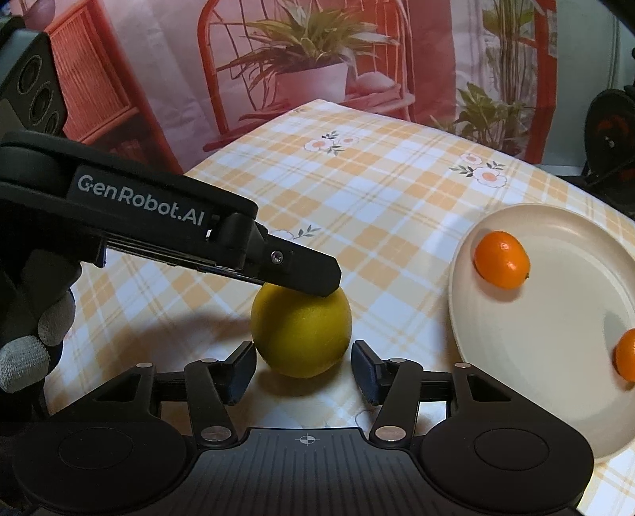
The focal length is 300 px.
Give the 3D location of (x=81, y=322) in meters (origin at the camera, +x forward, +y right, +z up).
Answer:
(0.251, -0.240, -0.048)

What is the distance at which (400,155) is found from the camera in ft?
0.99

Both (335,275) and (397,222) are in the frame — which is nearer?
(335,275)

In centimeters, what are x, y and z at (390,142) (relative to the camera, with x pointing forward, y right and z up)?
(32.6, 10.6, 16.6)

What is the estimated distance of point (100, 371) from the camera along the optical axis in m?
0.21

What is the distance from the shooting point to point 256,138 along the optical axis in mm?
409

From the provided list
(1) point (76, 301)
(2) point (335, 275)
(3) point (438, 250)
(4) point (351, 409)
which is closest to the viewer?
(2) point (335, 275)

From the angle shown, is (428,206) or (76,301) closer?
(428,206)

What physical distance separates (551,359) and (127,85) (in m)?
0.69

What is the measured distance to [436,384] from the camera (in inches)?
3.24

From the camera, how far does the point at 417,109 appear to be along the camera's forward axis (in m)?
0.55

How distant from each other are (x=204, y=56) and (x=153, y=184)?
1.731ft

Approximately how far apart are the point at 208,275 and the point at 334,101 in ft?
1.51

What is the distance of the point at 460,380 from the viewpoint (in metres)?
0.07

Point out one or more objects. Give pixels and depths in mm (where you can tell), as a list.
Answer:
- cream plate [556, 357]
- printed backdrop [318, 68]: 457 mm

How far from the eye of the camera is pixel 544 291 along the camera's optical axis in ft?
0.52

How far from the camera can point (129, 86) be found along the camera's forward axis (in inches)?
15.69

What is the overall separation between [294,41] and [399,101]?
0.848ft
